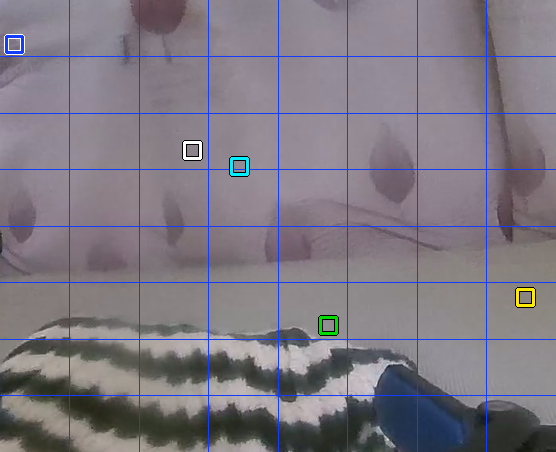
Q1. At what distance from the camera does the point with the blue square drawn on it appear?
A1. ~70.0 cm

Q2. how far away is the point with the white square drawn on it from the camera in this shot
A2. ~68.9 cm

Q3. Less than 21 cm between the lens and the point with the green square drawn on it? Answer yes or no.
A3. No

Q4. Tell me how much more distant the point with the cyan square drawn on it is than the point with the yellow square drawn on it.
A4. ~19.6 cm

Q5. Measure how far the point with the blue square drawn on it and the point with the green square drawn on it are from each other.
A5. ~55.5 cm

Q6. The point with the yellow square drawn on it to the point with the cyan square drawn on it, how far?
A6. ~36.3 cm

